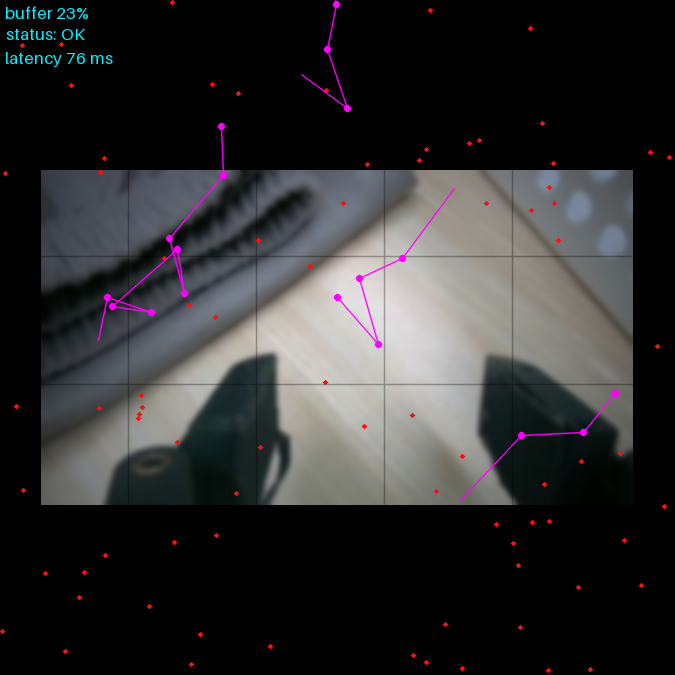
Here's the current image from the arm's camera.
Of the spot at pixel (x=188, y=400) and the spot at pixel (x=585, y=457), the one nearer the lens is the spot at pixel (x=585, y=457).
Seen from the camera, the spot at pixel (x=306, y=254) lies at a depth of 14 cm.
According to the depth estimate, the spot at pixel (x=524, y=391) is 8 cm from the camera.
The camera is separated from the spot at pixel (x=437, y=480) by 11 cm.
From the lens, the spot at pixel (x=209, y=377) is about 13 cm away.
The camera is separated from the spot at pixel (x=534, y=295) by 14 cm.
